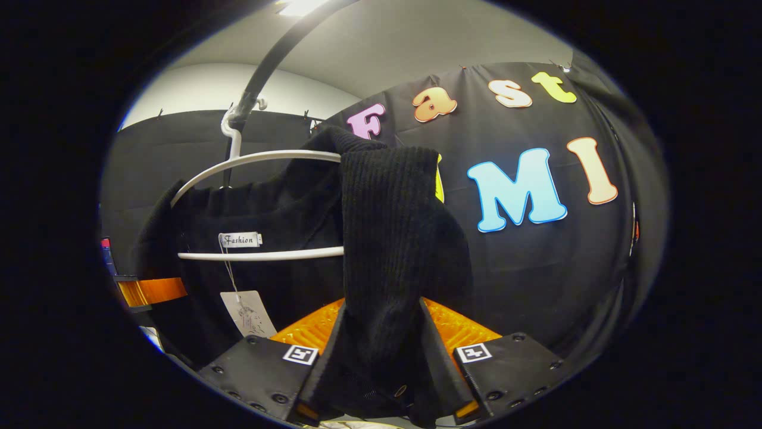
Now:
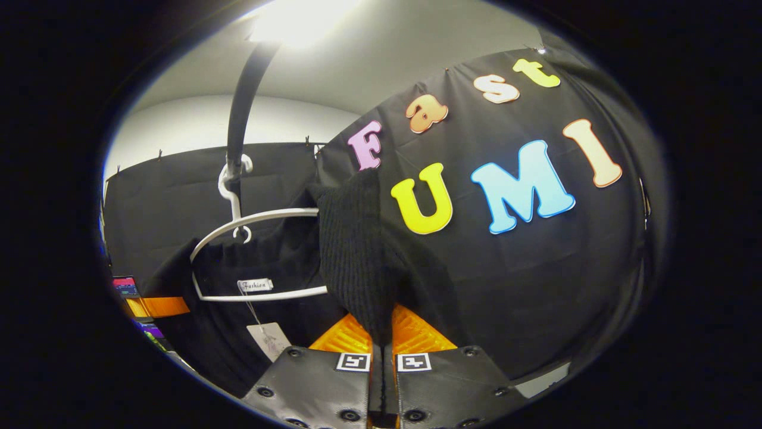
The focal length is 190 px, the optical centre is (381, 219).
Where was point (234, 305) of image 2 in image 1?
[211, 265]
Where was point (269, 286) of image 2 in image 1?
[257, 242]
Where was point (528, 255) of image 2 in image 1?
[512, 256]
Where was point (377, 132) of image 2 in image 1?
[379, 115]
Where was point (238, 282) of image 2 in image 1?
[219, 235]
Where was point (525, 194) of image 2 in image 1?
[519, 197]
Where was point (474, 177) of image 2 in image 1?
[470, 173]
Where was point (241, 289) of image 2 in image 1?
[222, 244]
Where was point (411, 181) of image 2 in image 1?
hidden
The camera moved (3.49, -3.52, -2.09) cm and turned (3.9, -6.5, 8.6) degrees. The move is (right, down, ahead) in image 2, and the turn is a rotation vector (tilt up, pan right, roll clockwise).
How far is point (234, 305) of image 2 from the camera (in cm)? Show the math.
Same point in image 1: (211, 265)
Lens distortion: too large to triangulate
Depth ≈ 16.1 cm
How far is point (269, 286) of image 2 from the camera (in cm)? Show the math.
Same point in image 1: (257, 242)
Lens distortion: too large to triangulate
Depth ≈ 17.1 cm
